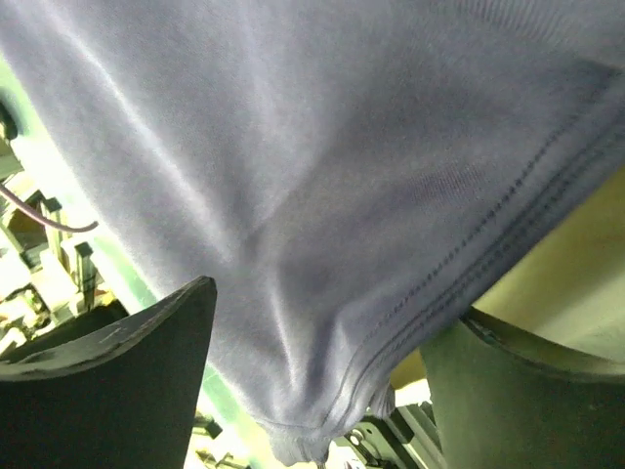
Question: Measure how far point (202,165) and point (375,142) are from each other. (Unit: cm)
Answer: 7.1

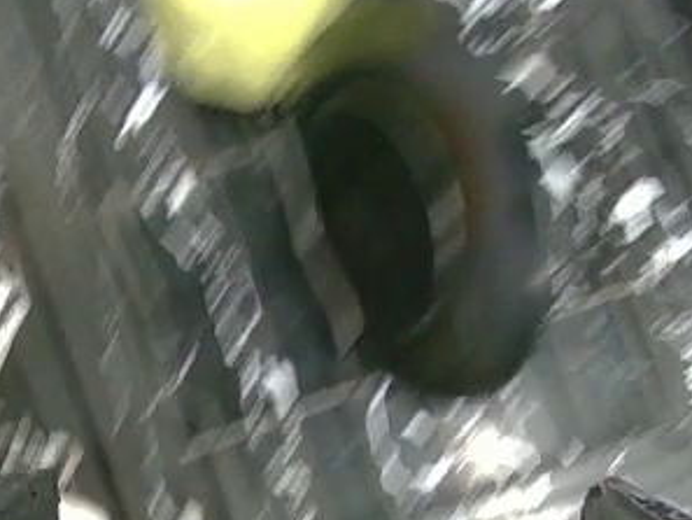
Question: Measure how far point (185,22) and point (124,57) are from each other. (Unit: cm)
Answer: 7.5

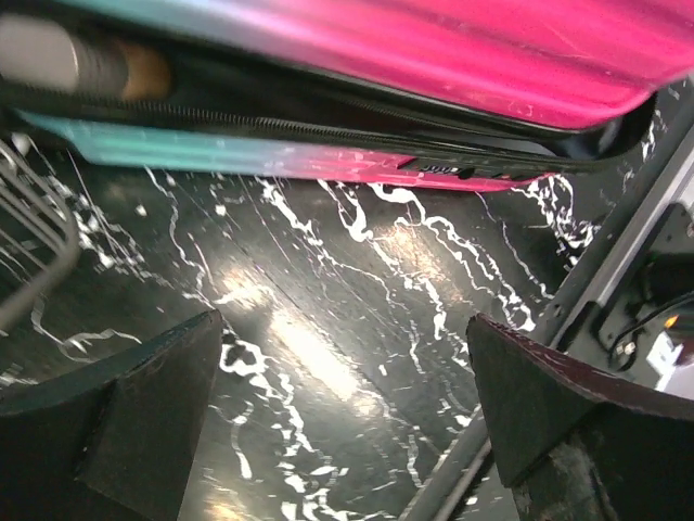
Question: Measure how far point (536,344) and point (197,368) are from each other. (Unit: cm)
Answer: 9.4

